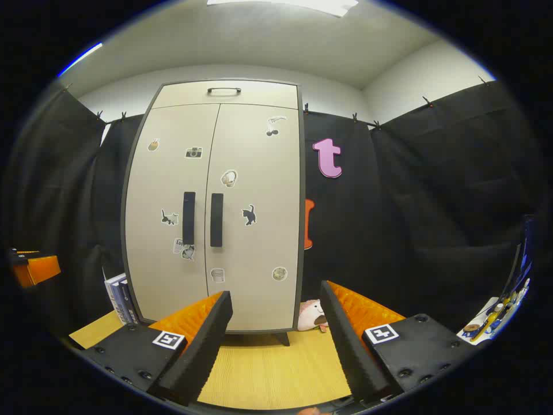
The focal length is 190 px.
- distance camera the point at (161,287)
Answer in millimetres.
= 436
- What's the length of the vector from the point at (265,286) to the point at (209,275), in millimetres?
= 170
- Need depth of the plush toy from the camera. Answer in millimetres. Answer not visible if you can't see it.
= 697
